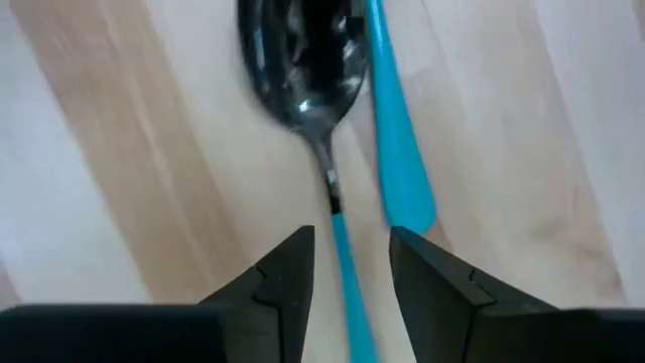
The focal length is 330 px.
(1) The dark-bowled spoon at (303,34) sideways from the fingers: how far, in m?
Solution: left 0.017 m
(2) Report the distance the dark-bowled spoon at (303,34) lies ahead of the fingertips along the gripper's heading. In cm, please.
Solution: 2.3 cm
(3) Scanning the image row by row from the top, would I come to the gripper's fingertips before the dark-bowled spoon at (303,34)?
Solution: no
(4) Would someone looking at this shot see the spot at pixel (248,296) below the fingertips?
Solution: yes
